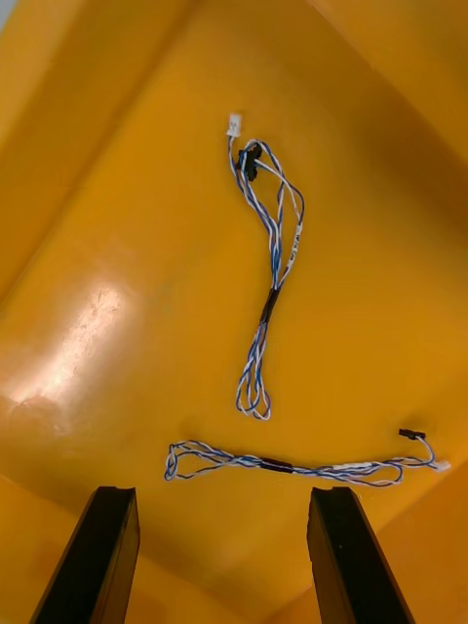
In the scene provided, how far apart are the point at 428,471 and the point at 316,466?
0.224 feet

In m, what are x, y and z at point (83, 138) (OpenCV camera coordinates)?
(-0.060, -0.073, 0.161)

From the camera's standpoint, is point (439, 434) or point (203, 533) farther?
point (203, 533)

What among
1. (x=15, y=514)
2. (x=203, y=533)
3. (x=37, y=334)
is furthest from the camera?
(x=203, y=533)

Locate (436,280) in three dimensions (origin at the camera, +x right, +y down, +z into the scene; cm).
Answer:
(10.7, -1.6, 19.5)

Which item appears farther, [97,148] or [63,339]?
[63,339]

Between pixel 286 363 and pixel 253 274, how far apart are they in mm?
53

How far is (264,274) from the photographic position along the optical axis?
19.6cm

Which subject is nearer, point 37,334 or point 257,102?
point 257,102

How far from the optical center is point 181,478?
0.708 feet

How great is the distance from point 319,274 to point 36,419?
18.3 cm

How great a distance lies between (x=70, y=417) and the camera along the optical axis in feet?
0.74

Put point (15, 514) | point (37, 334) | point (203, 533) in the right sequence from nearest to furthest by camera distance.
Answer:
point (37, 334)
point (15, 514)
point (203, 533)

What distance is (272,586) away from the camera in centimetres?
26.7

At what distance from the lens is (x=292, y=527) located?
0.25 m

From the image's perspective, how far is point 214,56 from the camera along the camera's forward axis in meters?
0.17

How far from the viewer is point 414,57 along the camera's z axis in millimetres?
165

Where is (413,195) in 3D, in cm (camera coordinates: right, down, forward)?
(9.0, -5.5, 18.2)

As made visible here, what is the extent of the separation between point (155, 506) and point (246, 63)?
0.25 metres

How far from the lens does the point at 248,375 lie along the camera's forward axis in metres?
0.21

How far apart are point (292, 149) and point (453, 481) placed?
0.696ft

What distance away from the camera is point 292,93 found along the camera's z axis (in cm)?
17.0
